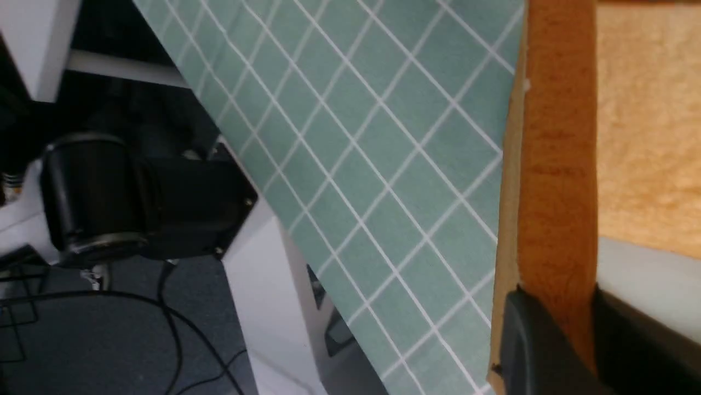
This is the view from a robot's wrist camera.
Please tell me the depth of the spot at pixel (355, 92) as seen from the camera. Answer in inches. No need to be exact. 16
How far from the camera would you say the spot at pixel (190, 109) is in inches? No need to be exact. 70
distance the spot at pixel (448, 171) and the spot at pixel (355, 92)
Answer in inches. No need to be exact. 4
